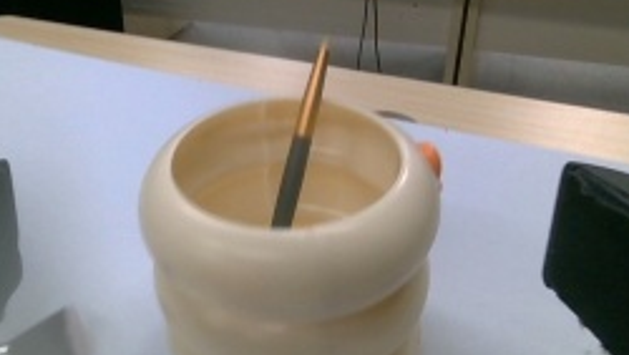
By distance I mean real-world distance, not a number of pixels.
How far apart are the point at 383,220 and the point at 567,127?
1.003 ft

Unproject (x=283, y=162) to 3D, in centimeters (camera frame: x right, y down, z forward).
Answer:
(-1.4, -0.6, 22.7)

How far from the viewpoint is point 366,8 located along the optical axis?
4.895ft

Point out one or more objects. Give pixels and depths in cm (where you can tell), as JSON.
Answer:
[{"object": "handle", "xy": [300, 144]}, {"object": "holder", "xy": [290, 268], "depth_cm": 15.6}]

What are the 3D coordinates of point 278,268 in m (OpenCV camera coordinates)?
(-0.011, 0.025, 0.156)

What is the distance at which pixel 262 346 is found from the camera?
17.4 centimetres

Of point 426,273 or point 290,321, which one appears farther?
point 426,273

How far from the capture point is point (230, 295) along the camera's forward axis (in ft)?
0.533

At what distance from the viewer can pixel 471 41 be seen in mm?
1470

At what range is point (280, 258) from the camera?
0.155m

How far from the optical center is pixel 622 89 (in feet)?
4.640

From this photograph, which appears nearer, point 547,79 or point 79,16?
point 79,16

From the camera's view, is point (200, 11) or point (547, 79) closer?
point (547, 79)

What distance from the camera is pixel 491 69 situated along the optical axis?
1499mm

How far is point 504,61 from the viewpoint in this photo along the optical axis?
1477mm

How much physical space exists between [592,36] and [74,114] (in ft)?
4.261

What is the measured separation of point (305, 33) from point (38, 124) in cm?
127.4

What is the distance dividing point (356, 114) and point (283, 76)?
29.1 cm
